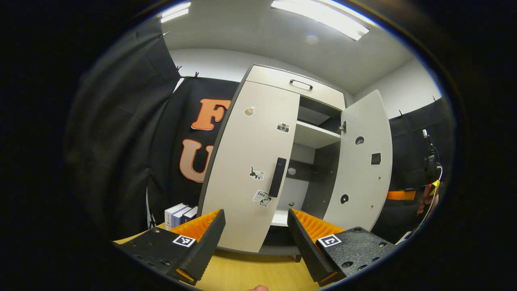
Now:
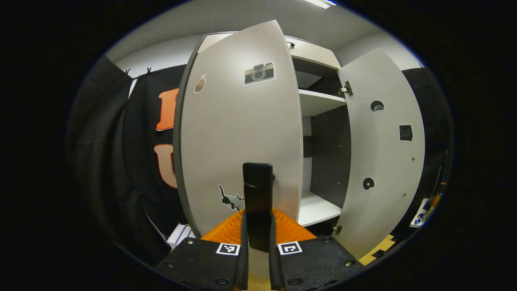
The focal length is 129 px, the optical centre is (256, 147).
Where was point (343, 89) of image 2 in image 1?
[341, 127]
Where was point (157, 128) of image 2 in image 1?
[192, 126]
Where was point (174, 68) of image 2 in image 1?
[218, 81]
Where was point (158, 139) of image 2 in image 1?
[189, 135]
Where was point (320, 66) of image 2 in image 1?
[329, 108]
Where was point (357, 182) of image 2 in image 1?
[336, 198]
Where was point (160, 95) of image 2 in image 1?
[201, 100]
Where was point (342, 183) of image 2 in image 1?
[326, 201]
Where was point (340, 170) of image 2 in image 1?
[326, 190]
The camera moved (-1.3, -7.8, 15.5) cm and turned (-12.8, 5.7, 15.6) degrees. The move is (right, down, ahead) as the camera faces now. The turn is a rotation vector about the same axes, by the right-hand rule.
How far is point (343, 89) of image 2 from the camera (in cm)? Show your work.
Match in image 1: (341, 127)
Lens distortion: too large to triangulate
Depth: about 32.3 cm
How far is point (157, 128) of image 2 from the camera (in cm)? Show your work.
Match in image 1: (192, 126)
Lens distortion: too large to triangulate
Depth: about 61.0 cm
